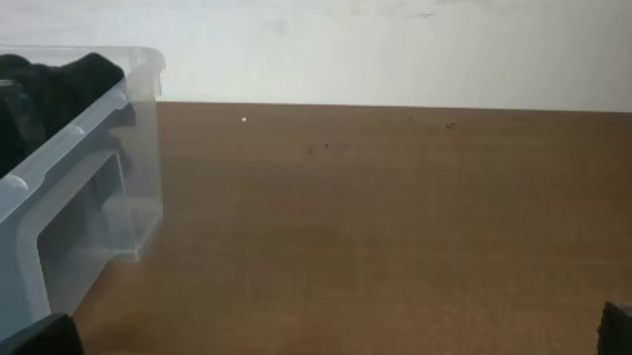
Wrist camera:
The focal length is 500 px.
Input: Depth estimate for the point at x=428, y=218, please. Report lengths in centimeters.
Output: 42.1
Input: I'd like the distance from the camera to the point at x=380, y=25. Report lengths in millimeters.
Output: 567
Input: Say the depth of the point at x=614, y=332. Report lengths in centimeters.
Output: 8.4
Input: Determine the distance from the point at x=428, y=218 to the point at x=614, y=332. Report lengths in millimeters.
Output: 341
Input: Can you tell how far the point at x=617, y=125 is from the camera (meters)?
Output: 0.578
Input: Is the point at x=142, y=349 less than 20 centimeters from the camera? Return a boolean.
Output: False
